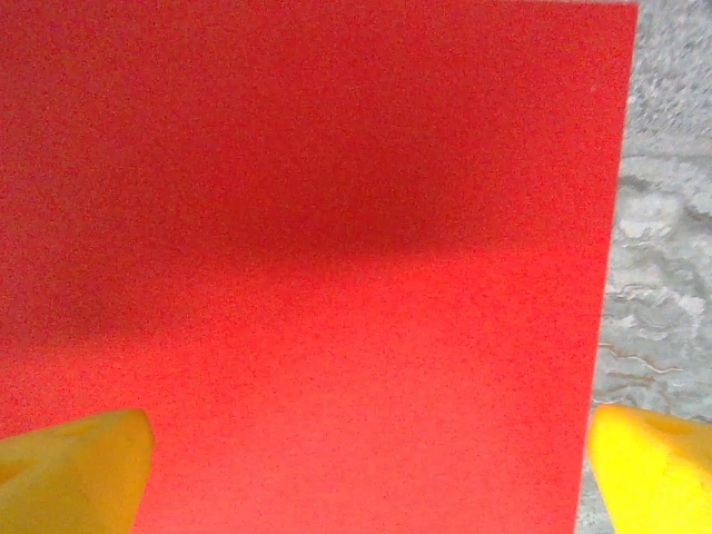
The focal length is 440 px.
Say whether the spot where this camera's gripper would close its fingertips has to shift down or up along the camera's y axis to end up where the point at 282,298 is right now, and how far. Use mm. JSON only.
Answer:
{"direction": "up", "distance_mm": 26}

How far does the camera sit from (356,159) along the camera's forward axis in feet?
0.40

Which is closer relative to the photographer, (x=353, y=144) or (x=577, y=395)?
(x=353, y=144)

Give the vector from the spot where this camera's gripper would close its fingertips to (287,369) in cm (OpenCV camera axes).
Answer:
(-2.4, -0.4, 4.0)

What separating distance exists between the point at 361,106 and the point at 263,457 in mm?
110

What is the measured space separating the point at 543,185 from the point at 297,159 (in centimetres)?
7.4

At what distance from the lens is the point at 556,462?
162mm

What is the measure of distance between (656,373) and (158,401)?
17.6cm

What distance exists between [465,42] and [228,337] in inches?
4.17

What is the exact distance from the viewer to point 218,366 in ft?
0.42

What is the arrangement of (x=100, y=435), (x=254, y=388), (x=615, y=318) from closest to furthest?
1. (x=100, y=435)
2. (x=254, y=388)
3. (x=615, y=318)

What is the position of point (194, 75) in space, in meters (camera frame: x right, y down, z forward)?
(-0.042, -0.048, 0.108)

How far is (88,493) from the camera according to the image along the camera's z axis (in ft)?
0.24

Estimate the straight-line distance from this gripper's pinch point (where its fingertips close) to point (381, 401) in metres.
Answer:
0.05

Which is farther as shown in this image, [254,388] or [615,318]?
[615,318]

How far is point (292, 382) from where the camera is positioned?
0.13m

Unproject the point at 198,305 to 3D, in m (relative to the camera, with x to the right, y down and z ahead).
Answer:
(-0.046, 0.011, 0.123)

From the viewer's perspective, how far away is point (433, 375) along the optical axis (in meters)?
0.14

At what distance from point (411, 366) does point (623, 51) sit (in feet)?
0.37

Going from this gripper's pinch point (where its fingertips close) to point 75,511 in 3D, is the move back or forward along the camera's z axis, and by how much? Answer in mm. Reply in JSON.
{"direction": "back", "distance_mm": 22}

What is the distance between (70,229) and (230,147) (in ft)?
0.15

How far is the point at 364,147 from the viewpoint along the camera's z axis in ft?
0.39

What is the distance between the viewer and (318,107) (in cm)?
11.5

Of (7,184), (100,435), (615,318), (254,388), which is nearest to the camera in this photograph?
(100,435)

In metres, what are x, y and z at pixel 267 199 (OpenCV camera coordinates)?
(-0.026, -0.019, 0.119)

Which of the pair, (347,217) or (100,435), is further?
(347,217)

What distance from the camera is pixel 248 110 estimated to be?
0.11 metres
